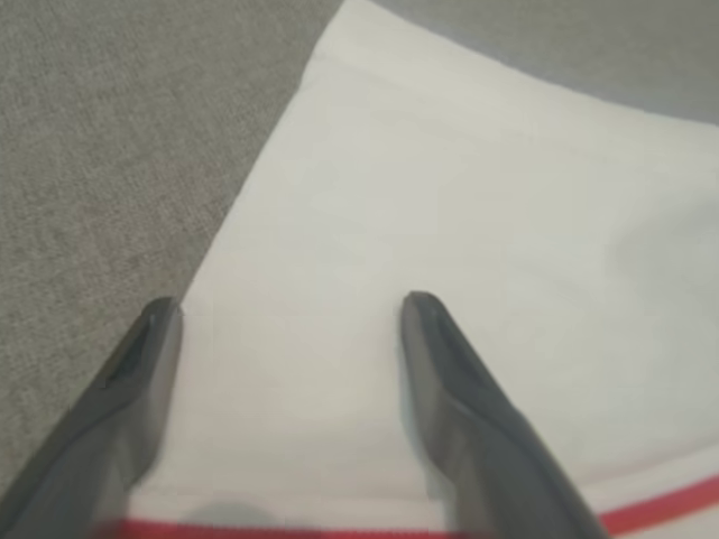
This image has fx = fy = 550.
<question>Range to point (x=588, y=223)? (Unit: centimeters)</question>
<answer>12.0</answer>
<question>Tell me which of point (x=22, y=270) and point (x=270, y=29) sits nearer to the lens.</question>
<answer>point (x=22, y=270)</answer>
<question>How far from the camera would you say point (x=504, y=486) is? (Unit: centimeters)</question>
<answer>7.1</answer>
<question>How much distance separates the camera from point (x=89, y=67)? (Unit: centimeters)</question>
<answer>12.5</answer>
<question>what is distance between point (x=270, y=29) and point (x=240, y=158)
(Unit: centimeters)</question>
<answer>4.2</answer>
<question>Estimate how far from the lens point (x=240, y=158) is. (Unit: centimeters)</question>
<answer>11.8</answer>
